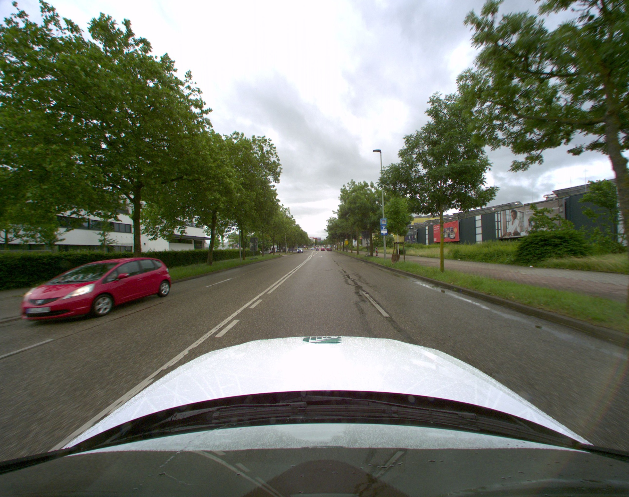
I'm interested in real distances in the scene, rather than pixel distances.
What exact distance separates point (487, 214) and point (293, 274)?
3023 cm

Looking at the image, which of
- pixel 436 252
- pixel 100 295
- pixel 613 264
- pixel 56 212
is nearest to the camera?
pixel 100 295

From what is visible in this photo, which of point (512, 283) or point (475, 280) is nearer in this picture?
point (512, 283)

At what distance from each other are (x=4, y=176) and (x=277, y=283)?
11490 mm

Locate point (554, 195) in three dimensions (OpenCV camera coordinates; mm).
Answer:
(26289, -5706, 26298)

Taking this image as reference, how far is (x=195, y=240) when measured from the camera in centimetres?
5550

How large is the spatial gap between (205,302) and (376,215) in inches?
783

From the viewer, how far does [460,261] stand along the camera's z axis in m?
17.4

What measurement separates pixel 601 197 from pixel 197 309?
22449mm

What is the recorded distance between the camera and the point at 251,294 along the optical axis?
8.10 meters

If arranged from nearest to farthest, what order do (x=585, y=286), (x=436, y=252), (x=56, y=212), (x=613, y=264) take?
(x=585, y=286) < (x=613, y=264) < (x=56, y=212) < (x=436, y=252)

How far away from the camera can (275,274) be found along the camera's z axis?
45.5 feet

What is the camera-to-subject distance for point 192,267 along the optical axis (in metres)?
18.8

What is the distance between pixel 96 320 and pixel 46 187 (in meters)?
8.40

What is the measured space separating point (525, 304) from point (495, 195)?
784 centimetres

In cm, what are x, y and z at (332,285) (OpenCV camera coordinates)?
(54, 153, 952)

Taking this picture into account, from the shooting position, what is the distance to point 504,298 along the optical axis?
616cm

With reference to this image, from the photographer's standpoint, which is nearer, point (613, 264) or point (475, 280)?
point (475, 280)

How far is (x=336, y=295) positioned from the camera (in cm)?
743

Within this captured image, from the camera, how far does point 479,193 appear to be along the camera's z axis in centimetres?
1172

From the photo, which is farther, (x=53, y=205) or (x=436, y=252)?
(x=436, y=252)

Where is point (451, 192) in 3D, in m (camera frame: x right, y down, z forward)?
(6.33, -2.56, 11.25)

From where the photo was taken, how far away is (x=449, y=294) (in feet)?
24.1
